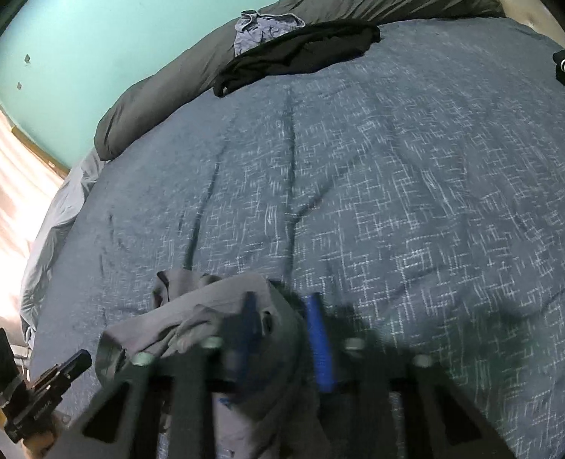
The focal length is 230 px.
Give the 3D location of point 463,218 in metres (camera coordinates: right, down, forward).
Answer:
(0.123, -0.010, 0.123)

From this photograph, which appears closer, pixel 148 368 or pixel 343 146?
pixel 148 368

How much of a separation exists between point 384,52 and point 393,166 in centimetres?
33.8

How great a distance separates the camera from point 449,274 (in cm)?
11.3

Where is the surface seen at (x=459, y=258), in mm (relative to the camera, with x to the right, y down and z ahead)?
(110, 16, 114)

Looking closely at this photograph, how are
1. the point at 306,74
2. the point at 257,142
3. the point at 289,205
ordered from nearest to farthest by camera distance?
the point at 289,205 → the point at 257,142 → the point at 306,74

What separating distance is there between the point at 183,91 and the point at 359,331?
2.734ft

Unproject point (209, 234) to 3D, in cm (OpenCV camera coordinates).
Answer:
(-7.3, 0.4, 22.6)

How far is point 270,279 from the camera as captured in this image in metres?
0.167

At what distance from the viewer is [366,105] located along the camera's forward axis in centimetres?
23.3

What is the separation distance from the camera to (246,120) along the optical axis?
1.167 ft

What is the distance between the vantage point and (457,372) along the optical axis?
82mm

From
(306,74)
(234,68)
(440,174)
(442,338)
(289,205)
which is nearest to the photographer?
(442,338)

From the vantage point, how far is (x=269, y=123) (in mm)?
306

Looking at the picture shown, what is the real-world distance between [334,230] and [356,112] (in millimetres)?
157

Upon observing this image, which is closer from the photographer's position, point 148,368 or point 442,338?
point 148,368

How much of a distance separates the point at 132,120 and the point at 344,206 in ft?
3.147

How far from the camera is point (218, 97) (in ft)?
1.752

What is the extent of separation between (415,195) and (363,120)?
0.385 ft

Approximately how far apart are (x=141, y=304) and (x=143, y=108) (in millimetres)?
820

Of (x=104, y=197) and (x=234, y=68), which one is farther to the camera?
(x=104, y=197)

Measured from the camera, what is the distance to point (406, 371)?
6.0 cm

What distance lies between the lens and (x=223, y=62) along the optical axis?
57.1 centimetres
